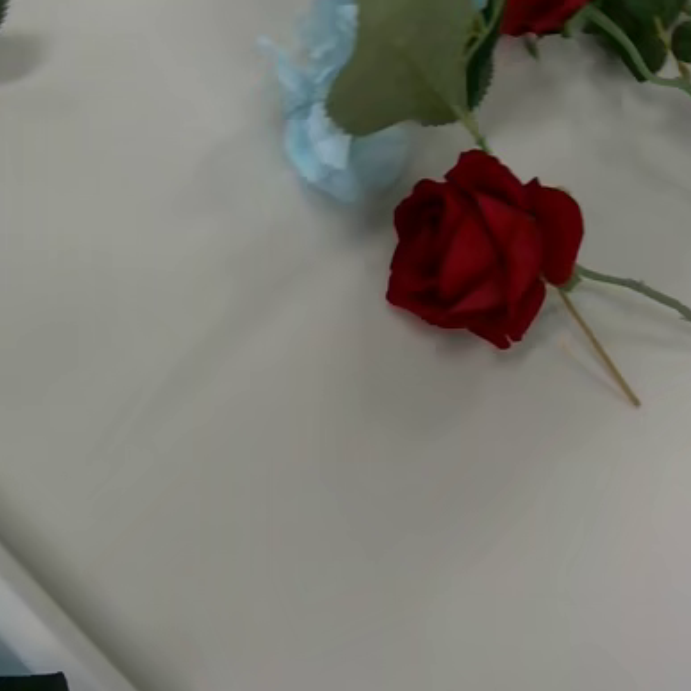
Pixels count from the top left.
Operator: A crop window starts centred on the image; to bring it closer to the red rose seen at <486, 250>, should it slide right or left?
Robot: Right
Operator: Would shoving the red rose seen at <486, 250> rightward bring it closer to the middle of the picture?
Robot: No
